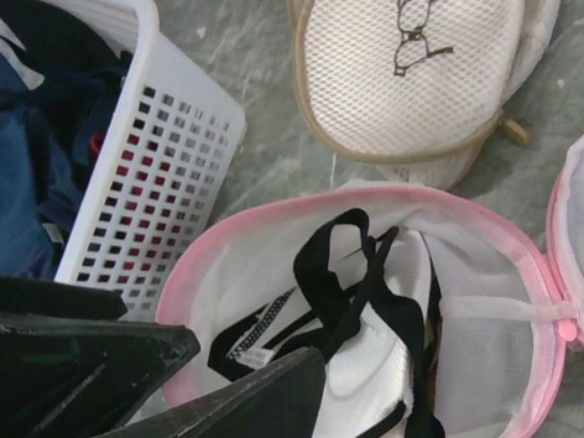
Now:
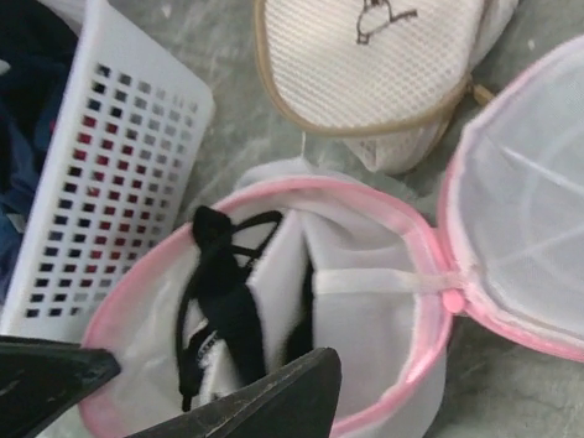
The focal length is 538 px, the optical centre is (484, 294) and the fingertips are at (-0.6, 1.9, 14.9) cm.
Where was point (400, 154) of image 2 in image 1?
[432, 180]
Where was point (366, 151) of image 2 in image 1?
[399, 177]
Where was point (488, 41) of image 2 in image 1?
[519, 79]
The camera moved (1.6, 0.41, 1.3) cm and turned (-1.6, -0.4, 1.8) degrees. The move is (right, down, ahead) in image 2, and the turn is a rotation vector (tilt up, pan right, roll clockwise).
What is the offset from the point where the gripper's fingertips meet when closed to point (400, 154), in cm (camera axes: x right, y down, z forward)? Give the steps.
In image 1: (432, 180)
Lens distortion: small
Without the rotation = (432, 180) rotated by (1.6, 0.4, -1.8) degrees = (432, 166)
Parallax in x = 432 - 400 = 32 px
Pixels from centre = 432 - 484 = -52 px
Depth = (focal length × move right - pixels from centre × move ahead) / parallax = (538 × 1.6 - (-52) × 1.3) / 32 = (860.8 - (-67.6)) / 32 = 928.4 / 32 = 29.0 cm
Right of the camera = (x - centre x) × depth / focal length = (400 - 484) × 29.0 / 538 = -4.5 cm
Down from the camera = (y - centre y) × depth / focal length = (154 - 294) × 29.0 / 538 = -7.5 cm
From the fingertips = (right, down, depth) - fingertips = (-4.5, -7.5, 29.0) - (-0.6, 1.9, 14.9) = (-3.9, -9.4, 14.1) cm
Between the fingers? no
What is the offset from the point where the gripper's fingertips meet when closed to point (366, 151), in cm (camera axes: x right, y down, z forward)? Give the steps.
In image 1: (399, 177)
Lens distortion: small
Without the rotation = (399, 177) rotated by (1.6, 0.4, -1.8) degrees = (398, 164)
Parallax in x = 398 - 366 = 32 px
Pixels from centre = 398 - 484 = -86 px
Depth = (focal length × move right - pixels from centre × move ahead) / parallax = (538 × 1.6 - (-86) × 1.3) / 32 = (860.8 - (-111.8)) / 32 = 972.6 / 32 = 30.4 cm
Right of the camera = (x - centre x) × depth / focal length = (366 - 484) × 30.4 / 538 = -6.7 cm
Down from the camera = (y - centre y) × depth / focal length = (151 - 294) × 30.4 / 538 = -8.1 cm
From the fingertips = (right, down, depth) - fingertips = (-6.7, -8.1, 30.4) - (-0.6, 1.9, 14.9) = (-6.1, -10.0, 15.5) cm
Between the fingers? no
